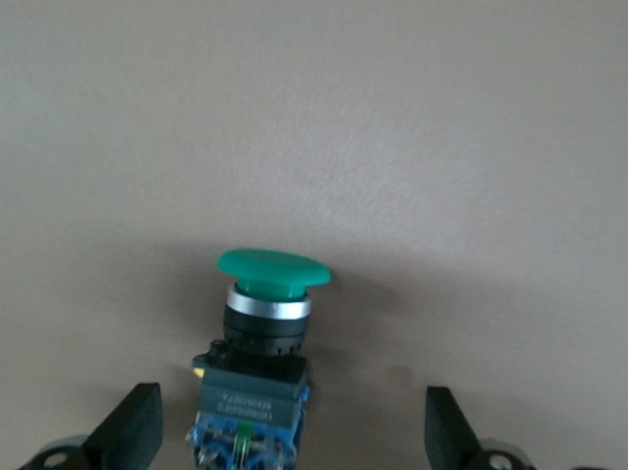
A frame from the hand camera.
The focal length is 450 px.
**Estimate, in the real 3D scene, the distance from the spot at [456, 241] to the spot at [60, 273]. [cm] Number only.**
15.5

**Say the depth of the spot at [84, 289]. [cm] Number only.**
17.9

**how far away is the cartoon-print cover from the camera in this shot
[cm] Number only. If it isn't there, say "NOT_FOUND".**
NOT_FOUND

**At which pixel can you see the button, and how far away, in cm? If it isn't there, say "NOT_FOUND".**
[257, 348], 14.9 cm

